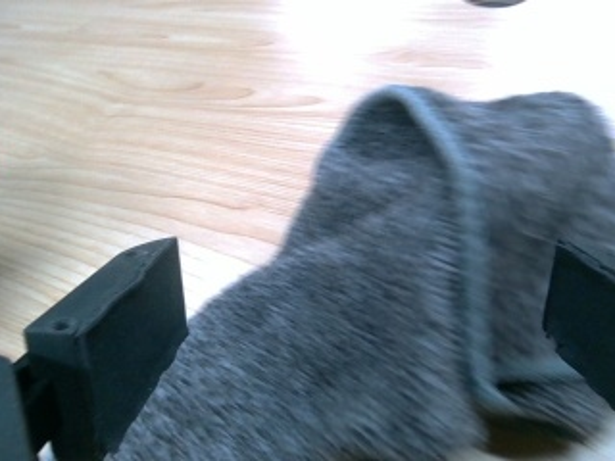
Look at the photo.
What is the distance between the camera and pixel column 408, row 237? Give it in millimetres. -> 101
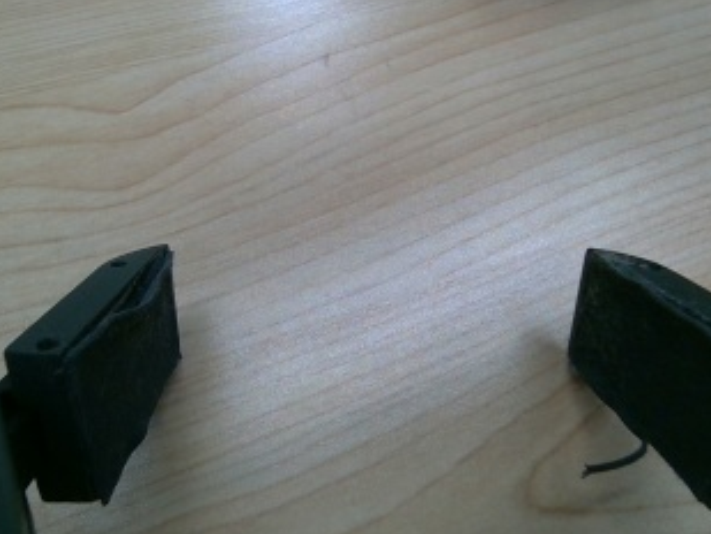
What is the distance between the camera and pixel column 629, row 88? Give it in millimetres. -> 139
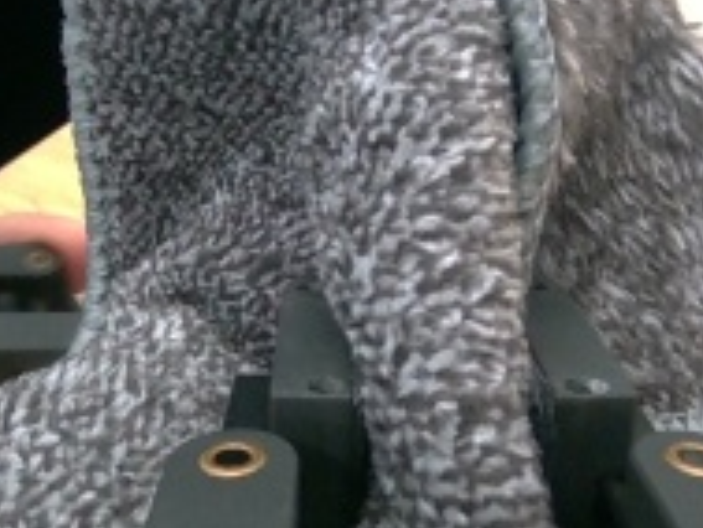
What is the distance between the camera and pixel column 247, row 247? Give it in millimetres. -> 106
